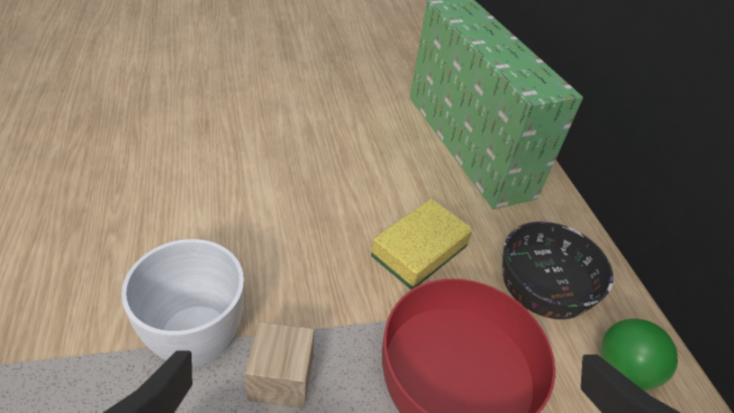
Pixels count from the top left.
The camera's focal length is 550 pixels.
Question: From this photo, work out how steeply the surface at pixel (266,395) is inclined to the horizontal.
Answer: 90 degrees

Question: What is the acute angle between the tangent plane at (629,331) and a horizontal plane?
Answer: 36 degrees

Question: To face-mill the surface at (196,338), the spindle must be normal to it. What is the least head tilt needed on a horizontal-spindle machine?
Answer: 2 degrees

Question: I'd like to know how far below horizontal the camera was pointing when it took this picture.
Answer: 45 degrees

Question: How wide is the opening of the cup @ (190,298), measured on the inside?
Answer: 0.09 m

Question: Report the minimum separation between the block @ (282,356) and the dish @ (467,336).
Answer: 0.06 m

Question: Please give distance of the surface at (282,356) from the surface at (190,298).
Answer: 0.12 m

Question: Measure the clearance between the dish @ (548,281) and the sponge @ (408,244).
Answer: 0.03 m

